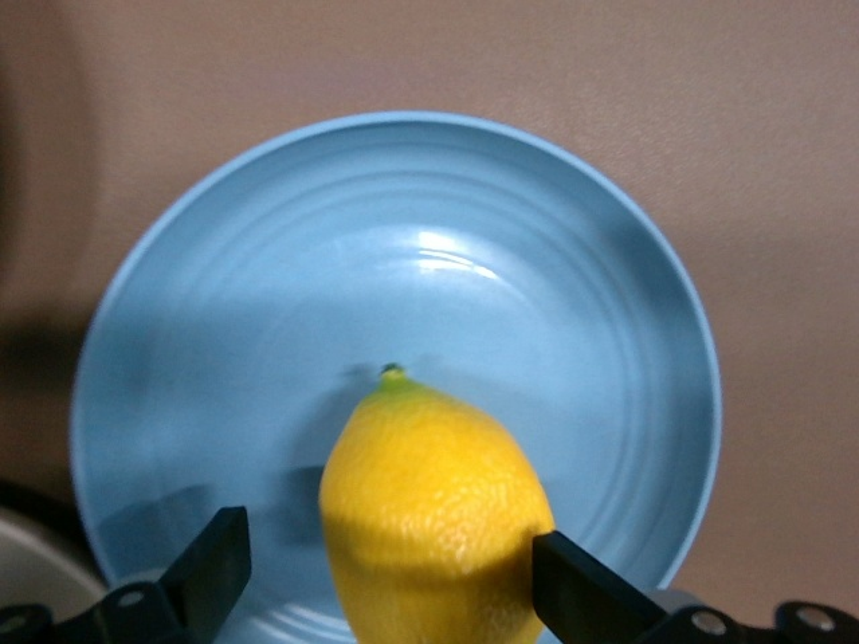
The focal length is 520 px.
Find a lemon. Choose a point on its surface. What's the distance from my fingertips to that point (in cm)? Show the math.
Where the fingertips would meet: at (398, 513), depth ≈ 16.4 cm
Lemon: at (438, 517), depth ≈ 12.7 cm
Ahead = object depth - fingertip depth = 12.7 - 16.4 = -3.7 cm
Right of the fingertips ≈ 1.2 cm
Down from the fingertips ≈ -1.2 cm
Distance = √(ahead² + right² + down²) = √((-3.7)² + 1.2² + (-1.2)²) = 4.1 cm
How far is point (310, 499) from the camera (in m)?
0.17
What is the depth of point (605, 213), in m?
0.17
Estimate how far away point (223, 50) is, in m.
0.15
